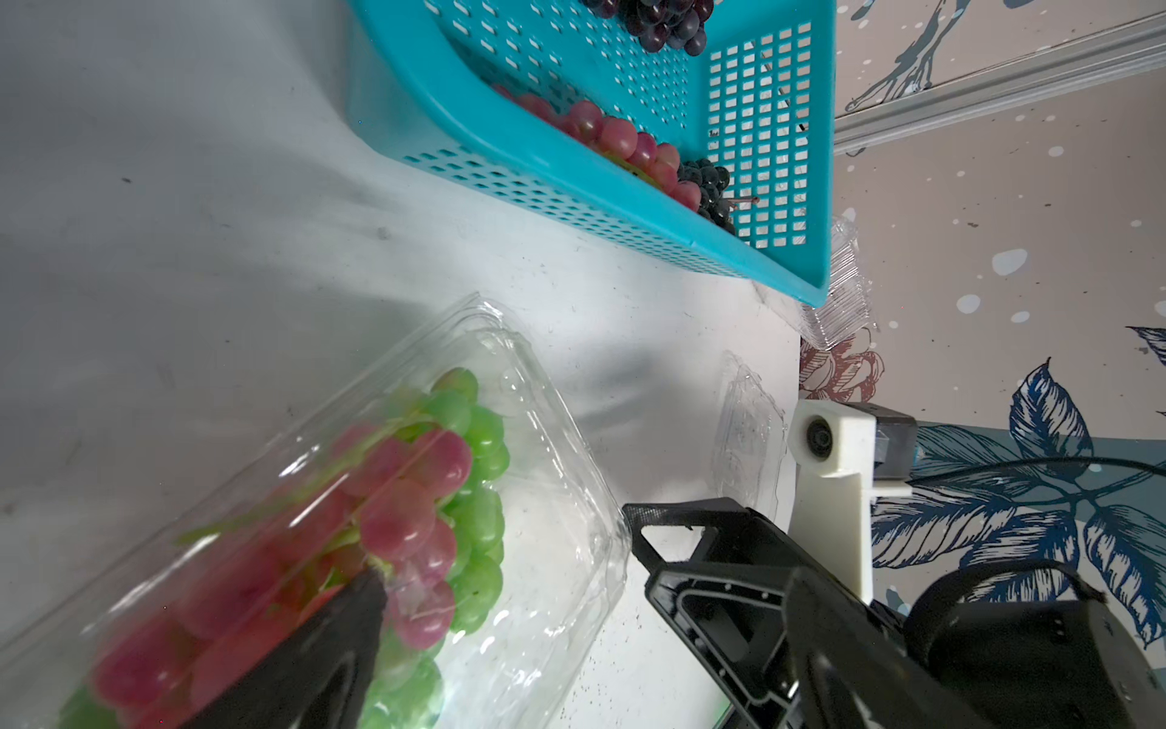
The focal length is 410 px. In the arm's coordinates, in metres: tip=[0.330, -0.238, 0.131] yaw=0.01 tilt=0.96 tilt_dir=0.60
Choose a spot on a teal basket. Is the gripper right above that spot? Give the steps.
Teal basket: at (743, 102)
Going straight down, the gripper lands at: (369, 489)
Gap right in the picture ≈ 0.285 m
Gap up in the picture ≈ 0.254 m
Picture right, in the arm's axes = (cos(yaw), sin(yaw)) = (cos(0.01), sin(0.01)) = (1.000, 0.010)
Picture up, in the arm's axes = (-sin(yaw), cos(yaw)) = (-0.010, 1.000)
Move = gap right × picture right + gap up × picture up = 0.285 × (1.000, 0.010) + 0.254 × (-0.010, 1.000) = (0.282, 0.257) m
New position = tip + move = (0.330, -0.238) + (0.282, 0.257) = (0.612, 0.019) m
Length of the move = √(0.282² + 0.257²) = 0.382 m
Lined up (within 0.02 m)? 0.382 ≥ 0.02, so no
